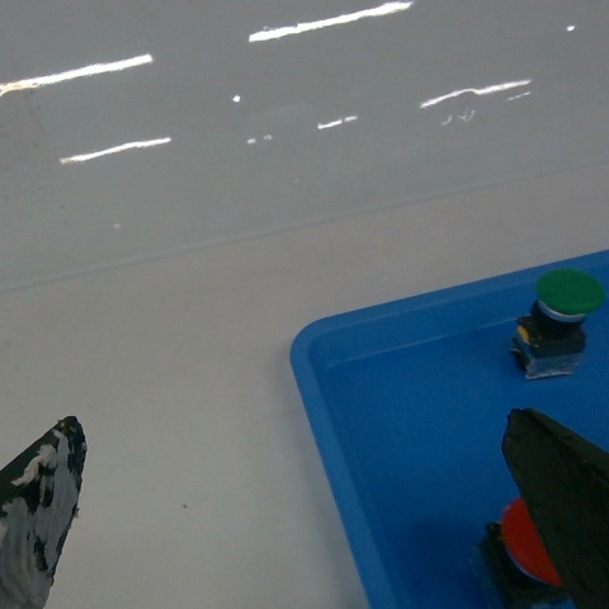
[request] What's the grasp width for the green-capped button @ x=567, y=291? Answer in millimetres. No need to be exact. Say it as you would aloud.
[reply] Thirty-nine millimetres.
